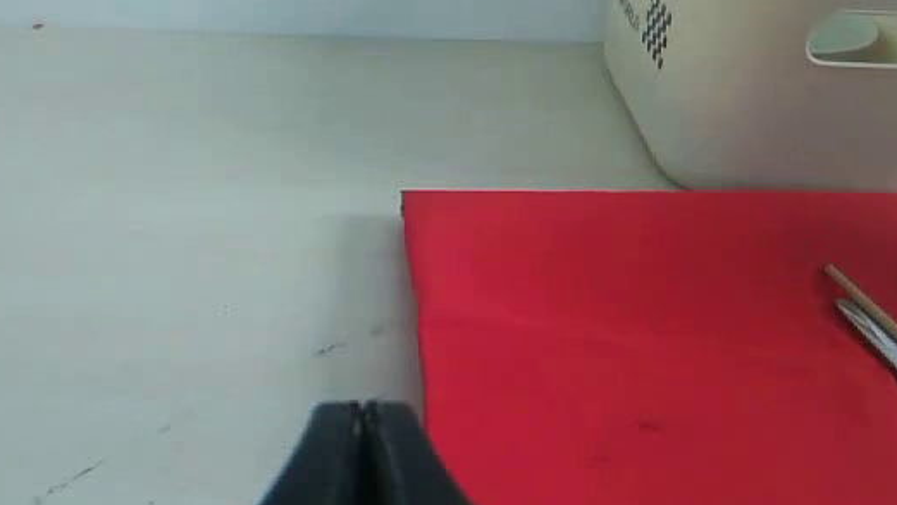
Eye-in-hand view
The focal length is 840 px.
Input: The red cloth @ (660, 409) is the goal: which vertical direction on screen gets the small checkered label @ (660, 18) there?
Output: down
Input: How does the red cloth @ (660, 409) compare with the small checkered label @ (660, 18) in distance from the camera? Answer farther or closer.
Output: closer
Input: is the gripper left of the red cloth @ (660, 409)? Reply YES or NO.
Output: YES.
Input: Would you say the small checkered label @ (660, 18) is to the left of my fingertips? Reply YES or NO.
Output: NO.
